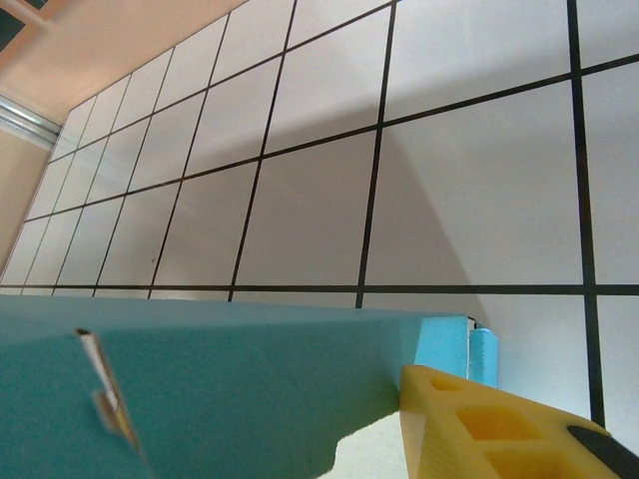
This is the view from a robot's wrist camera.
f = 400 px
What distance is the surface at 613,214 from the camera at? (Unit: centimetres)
About 15.0 cm.
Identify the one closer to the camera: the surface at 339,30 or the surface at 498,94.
The surface at 498,94.
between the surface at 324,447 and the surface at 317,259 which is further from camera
The surface at 317,259.
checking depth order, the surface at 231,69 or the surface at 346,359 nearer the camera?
The surface at 346,359.
